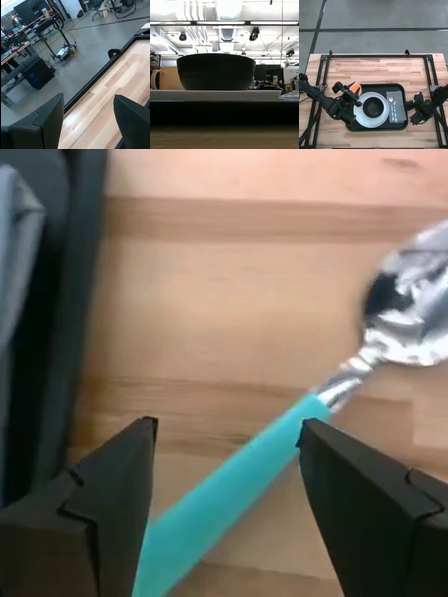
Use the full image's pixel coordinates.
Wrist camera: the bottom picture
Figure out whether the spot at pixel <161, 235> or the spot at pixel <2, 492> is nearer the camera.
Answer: The spot at pixel <2, 492> is the nearer one.
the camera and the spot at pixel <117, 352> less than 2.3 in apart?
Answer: Nope.
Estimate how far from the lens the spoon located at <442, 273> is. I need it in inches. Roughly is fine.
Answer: About 5 in from the camera.
